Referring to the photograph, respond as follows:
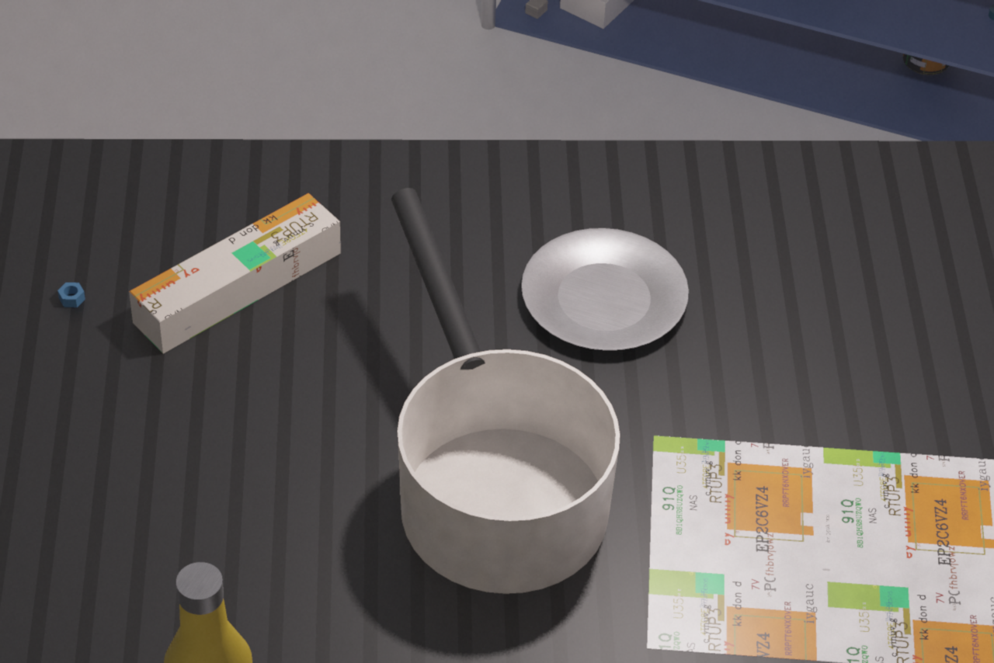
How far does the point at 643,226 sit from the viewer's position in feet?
6.936

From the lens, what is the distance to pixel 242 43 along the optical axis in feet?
10.921

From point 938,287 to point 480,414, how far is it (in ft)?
1.429

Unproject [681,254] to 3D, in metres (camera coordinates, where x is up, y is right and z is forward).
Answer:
(0.068, 0.162, 2.092)

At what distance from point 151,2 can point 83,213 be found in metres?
1.333

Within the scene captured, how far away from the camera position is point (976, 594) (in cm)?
185.4

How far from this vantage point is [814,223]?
212.3 centimetres

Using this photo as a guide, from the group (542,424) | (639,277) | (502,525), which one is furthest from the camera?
(639,277)

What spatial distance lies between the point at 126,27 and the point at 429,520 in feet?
5.575

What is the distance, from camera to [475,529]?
5.853 feet

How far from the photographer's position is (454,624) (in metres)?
1.821

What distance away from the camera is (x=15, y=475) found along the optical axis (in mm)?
1905

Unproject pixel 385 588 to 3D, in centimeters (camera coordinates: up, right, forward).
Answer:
(-19.9, -8.6, 184.1)

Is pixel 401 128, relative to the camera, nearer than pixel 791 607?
No

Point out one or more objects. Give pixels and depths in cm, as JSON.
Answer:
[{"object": "box", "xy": [234, 272], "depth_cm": 200.6}, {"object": "pot", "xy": [499, 451], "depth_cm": 193.1}]

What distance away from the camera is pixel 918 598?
6.068ft

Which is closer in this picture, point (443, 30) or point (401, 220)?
point (401, 220)

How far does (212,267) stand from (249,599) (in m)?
0.319
